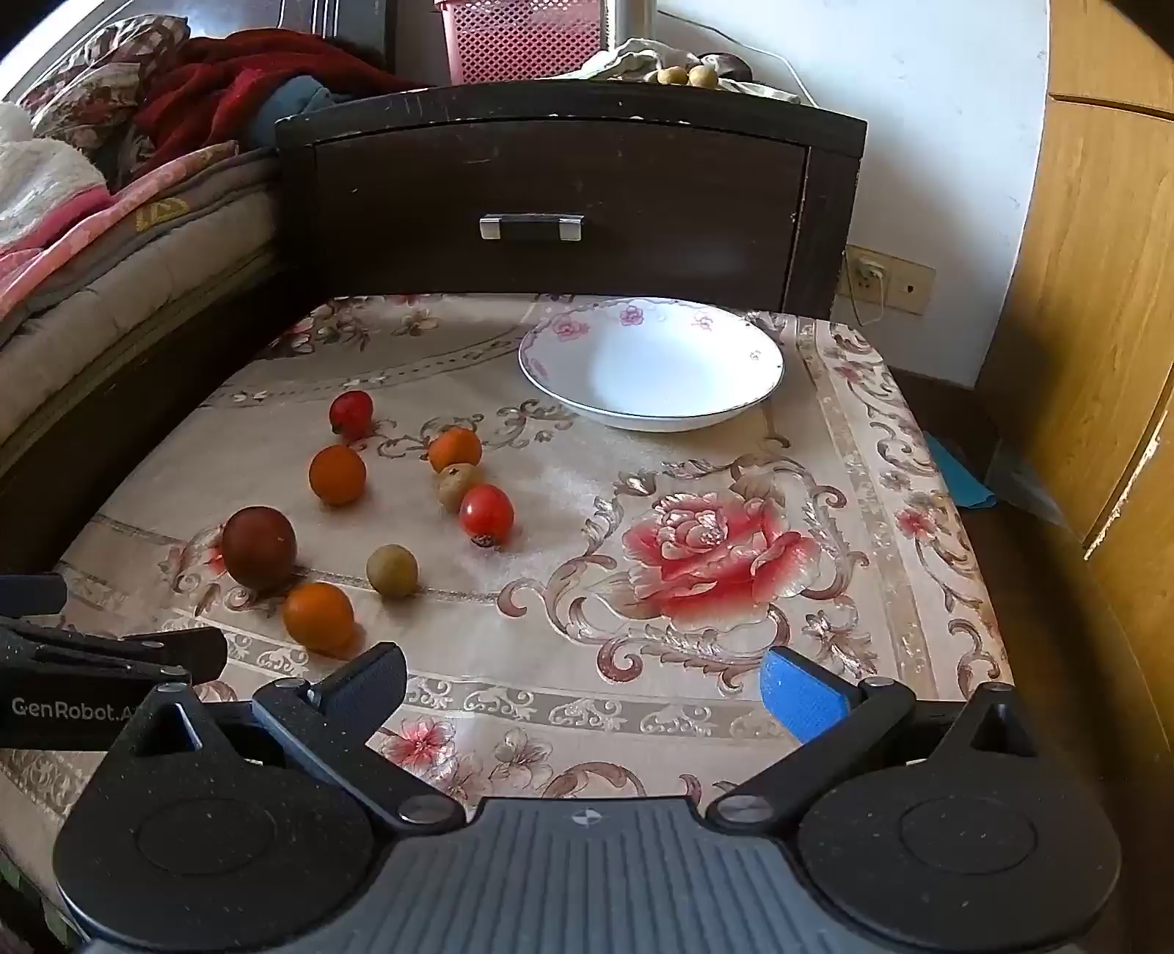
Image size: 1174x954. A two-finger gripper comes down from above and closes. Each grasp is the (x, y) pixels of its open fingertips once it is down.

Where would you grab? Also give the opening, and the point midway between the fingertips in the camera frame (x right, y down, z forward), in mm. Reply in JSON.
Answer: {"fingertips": [[312, 427], [398, 416]], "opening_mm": 65, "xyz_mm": [-165, -67, 353]}

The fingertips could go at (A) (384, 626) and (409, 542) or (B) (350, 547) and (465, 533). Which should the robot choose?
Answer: A

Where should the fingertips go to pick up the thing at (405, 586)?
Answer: [[365, 553], [436, 612]]

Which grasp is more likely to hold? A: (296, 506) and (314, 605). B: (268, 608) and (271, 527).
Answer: B

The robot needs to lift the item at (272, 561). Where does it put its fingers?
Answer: [[216, 569], [320, 547]]

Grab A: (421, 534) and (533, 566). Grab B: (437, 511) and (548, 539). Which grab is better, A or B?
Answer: B

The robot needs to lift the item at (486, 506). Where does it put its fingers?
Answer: [[444, 536], [532, 517]]

